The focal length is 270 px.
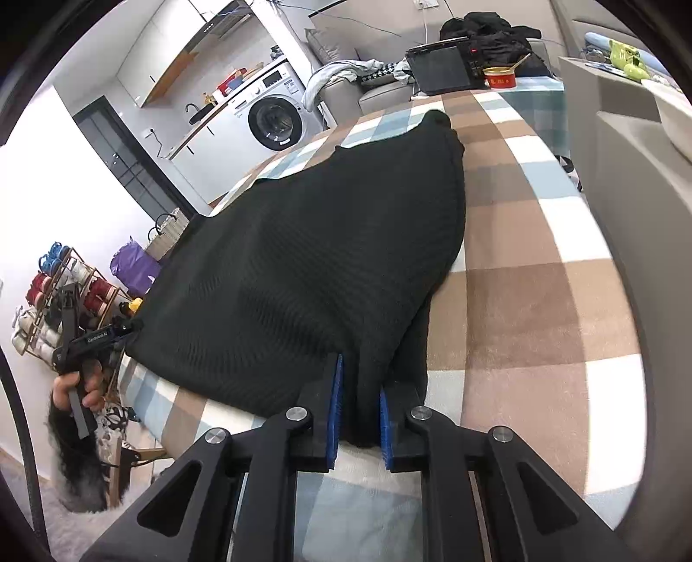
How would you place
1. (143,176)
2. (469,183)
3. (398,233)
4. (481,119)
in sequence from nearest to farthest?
1. (398,233)
2. (469,183)
3. (481,119)
4. (143,176)

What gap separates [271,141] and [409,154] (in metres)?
2.23

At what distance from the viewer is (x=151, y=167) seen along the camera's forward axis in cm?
222.7

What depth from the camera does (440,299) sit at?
161mm

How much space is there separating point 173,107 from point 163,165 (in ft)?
2.79

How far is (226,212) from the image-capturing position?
1.435ft

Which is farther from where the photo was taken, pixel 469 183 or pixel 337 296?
pixel 469 183

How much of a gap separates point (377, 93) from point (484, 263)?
169.0cm

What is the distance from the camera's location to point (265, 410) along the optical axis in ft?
0.51

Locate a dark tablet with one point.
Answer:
[440, 67]

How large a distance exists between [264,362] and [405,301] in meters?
0.11

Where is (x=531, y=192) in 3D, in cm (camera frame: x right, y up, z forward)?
(15.0, 9.0, 17.7)

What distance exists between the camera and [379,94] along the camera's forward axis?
1.27 metres

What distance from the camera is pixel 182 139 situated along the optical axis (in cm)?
215.0

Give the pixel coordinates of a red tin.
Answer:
(499, 78)

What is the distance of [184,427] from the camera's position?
0.616 ft

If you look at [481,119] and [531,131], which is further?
[481,119]

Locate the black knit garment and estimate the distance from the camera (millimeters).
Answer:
(311,259), 216 millimeters

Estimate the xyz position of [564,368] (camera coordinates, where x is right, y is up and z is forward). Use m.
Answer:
(0.106, -0.036, 0.102)

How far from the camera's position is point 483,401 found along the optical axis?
114 millimetres
